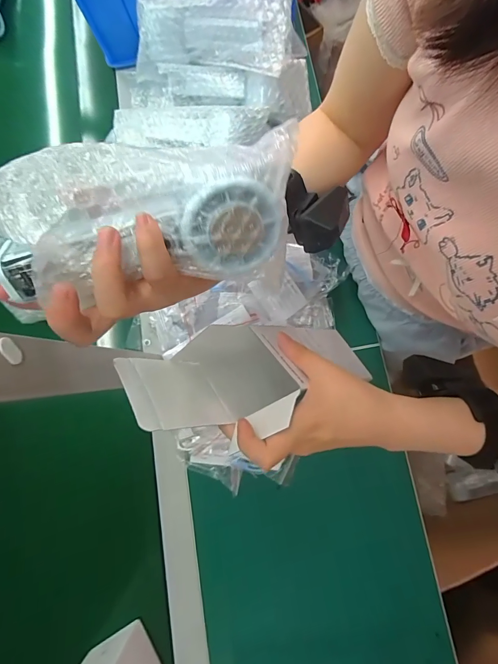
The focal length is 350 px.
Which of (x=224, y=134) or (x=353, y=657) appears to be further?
(x=353, y=657)

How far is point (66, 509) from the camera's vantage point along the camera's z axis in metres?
0.644

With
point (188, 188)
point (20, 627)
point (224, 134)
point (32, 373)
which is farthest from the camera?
point (20, 627)

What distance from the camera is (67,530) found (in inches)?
24.69

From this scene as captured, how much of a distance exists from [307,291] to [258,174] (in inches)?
12.21

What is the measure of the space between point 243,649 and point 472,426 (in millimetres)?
412

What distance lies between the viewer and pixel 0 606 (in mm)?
543

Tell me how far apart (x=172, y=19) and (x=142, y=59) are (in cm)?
6.5

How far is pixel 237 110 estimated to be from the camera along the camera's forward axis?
38.0 cm

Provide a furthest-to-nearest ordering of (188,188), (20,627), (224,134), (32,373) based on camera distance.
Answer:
(20,627) → (224,134) → (32,373) → (188,188)

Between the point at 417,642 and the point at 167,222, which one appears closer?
the point at 167,222

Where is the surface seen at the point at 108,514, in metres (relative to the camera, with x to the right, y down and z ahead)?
(-0.240, 0.308, 0.661)

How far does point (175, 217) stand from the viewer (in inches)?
7.02

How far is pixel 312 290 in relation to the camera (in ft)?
1.558

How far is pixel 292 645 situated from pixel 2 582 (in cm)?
41.2

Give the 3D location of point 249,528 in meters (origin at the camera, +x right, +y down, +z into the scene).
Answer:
(0.005, 0.301, 0.587)

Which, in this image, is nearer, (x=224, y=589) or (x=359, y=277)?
(x=359, y=277)

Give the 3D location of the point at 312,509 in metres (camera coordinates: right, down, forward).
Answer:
(0.107, 0.282, 0.597)

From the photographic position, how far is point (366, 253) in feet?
1.288

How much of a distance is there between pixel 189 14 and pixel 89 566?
78.8 centimetres

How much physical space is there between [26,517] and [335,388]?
0.598m

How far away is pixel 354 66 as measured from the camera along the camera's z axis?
0.259 metres

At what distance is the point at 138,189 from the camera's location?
0.172m
